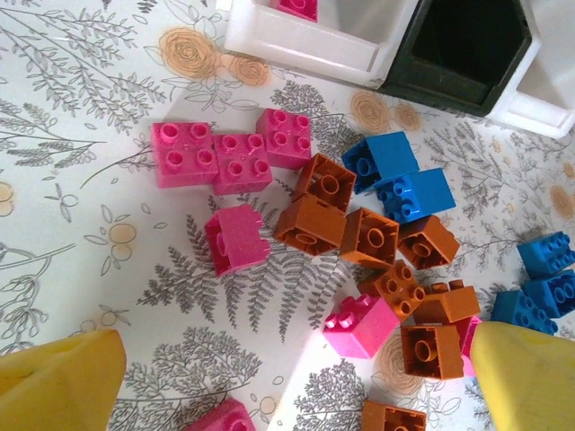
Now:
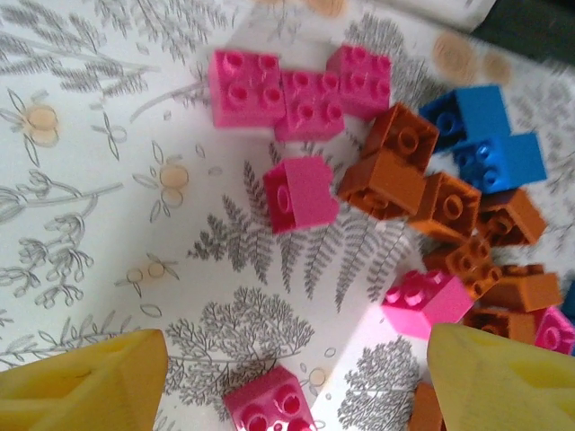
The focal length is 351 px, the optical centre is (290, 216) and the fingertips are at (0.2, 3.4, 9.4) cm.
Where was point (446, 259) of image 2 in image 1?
[374, 283]
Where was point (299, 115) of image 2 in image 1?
[230, 172]
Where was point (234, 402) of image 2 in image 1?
out of view
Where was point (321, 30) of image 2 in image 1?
[250, 97]
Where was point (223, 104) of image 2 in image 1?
[162, 168]
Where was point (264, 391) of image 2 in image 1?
[214, 421]
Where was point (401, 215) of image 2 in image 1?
[330, 249]
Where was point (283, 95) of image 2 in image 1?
[215, 156]
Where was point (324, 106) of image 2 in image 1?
[252, 162]
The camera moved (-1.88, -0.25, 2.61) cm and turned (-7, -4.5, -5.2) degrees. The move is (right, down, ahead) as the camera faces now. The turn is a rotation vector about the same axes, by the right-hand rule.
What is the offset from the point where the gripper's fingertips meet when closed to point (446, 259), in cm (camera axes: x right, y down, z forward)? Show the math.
Same point in image 1: (374, 283)
Lens distortion: small
With the camera's turn undone = (374, 283) rotated by (7, 4.5, 5.2) degrees = (397, 249)
Disparity in x = 397 - 446 = -49 px
Pixels from centre = 397 - 290 = 107 px
Depth = (focal length * move right - pixels from centre * move ahead) / disparity = (351 * (-1.88) - 107 * 2.61) / (-49) = (-659.88 - 279.27) / (-49) = -939.15 / (-49) = 19.2 cm
Right of the camera = (x - centre x) * depth / focal length = (446 - 290) * 19.2 / 351 = 8.5 cm
Down from the camera = (y - centre y) * depth / focal length = (259 - 216) * 19.2 / 351 = 2.4 cm
From the fingertips = (right, down, depth) - fingertips = (8.5, 2.4, 19.2) - (0.2, 3.4, 9.4) = (8.3, -1.0, 9.8) cm
Between the fingers? no
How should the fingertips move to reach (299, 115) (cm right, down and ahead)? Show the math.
Same point in image 1: (230, 172)
Lens distortion: small
With the camera's turn undone = (230, 172) rotated by (7, 4.5, 5.2) degrees = (263, 124)
Disparity in x = 263 - 299 = -36 px
Pixels from centre = 263 - 290 = -27 px
Depth = (focal length * move right - pixels from centre * move ahead) / disparity = (351 * (-1.88) - (-27) * 2.61) / (-36) = (-659.88 - (-70.47)) / (-36) = -589.41 / (-36) = 16.4 cm
Right of the camera = (x - centre x) * depth / focal length = (299 - 290) * 16.4 / 351 = 0.4 cm
Down from the camera = (y - centre y) * depth / focal length = (115 - 216) * 16.4 / 351 = -4.7 cm
From the fingertips = (right, down, depth) - fingertips = (0.4, -4.7, 16.4) - (0.2, 3.4, 9.4) = (0.2, -8.1, 7.0) cm
Between the fingers? no
